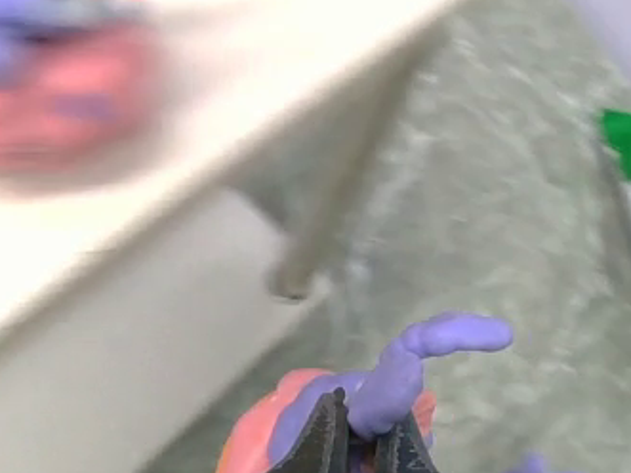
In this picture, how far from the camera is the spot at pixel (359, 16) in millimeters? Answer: 207
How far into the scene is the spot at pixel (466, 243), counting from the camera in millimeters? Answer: 604
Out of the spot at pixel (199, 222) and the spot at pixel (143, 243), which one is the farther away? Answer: spot at pixel (199, 222)
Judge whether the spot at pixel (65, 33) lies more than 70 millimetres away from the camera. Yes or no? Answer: yes
